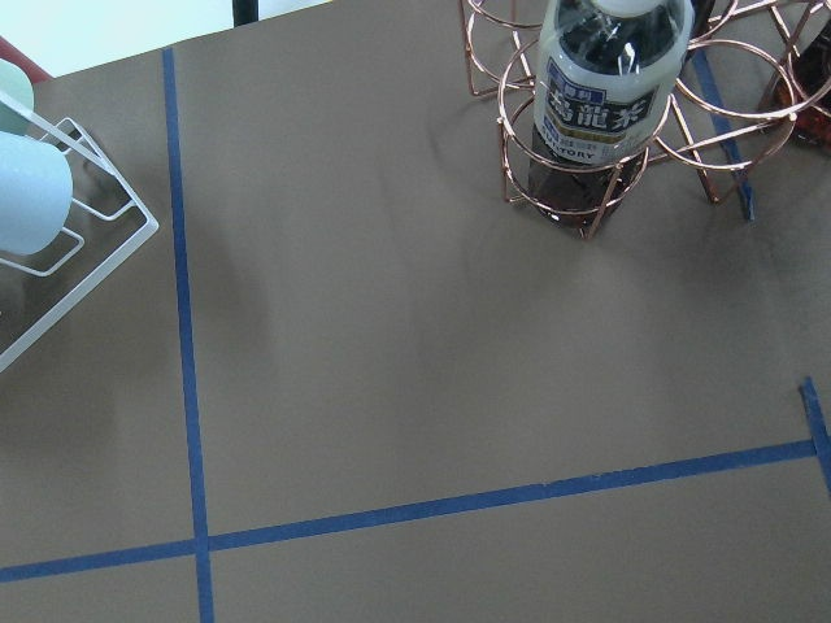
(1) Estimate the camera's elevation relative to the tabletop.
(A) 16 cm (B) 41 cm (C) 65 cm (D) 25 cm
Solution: B
